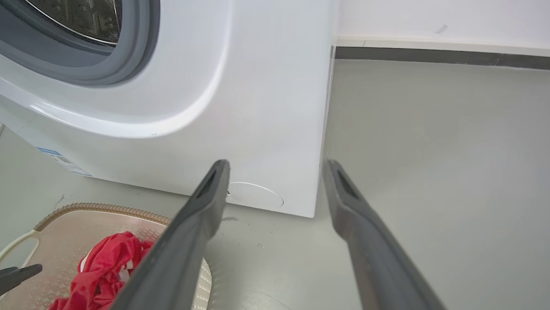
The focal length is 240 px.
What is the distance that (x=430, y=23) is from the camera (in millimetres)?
659

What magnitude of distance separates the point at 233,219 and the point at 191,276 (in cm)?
45.8

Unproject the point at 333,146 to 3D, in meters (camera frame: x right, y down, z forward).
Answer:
(0.145, -0.023, 0.595)

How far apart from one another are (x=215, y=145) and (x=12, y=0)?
1.181 ft

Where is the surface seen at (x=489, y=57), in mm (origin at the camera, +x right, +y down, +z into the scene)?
(639, -289, 679)

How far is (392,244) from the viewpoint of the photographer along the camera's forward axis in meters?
0.07

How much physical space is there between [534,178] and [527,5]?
444 millimetres

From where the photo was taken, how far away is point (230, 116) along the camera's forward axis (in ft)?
0.86

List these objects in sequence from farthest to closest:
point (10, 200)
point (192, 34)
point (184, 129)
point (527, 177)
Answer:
point (10, 200), point (527, 177), point (184, 129), point (192, 34)

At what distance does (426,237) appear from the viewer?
446mm

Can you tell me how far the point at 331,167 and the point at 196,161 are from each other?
301 mm

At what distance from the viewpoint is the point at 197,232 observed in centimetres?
7.4

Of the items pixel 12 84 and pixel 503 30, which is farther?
pixel 503 30

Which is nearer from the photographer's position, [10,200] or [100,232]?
[100,232]

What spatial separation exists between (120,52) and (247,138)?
163 mm

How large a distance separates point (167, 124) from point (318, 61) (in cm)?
22.5

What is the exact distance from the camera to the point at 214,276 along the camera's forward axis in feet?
1.47

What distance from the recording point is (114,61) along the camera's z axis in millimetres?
256

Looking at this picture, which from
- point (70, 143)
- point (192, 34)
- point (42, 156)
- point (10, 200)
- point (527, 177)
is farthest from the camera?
point (42, 156)

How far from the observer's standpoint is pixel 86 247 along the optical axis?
17.35 inches

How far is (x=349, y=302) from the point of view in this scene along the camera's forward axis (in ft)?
1.31

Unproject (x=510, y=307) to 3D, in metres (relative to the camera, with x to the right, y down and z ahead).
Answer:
(0.384, 0.250, 0.366)

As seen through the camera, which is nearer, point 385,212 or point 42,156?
point 385,212
